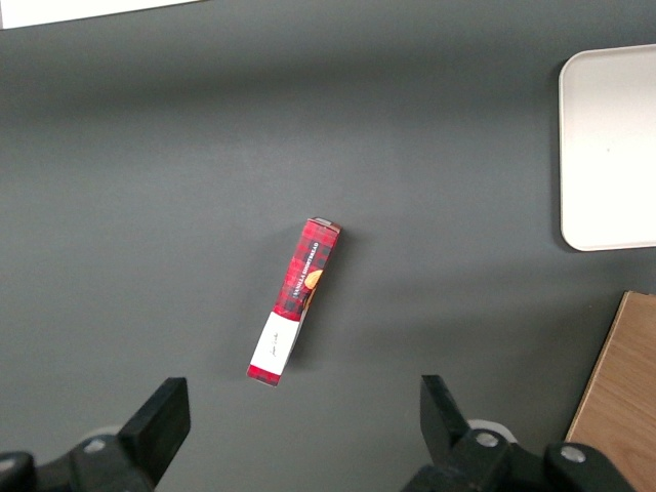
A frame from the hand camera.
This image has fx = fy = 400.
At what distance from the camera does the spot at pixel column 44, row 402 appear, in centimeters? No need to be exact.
61 cm
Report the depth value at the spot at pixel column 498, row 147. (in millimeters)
535 mm
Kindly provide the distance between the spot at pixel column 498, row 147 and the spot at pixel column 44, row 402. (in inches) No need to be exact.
30 in
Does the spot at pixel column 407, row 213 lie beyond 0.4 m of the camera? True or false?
True
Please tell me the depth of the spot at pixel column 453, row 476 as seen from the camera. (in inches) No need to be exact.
3 in
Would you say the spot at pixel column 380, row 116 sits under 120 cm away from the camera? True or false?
True
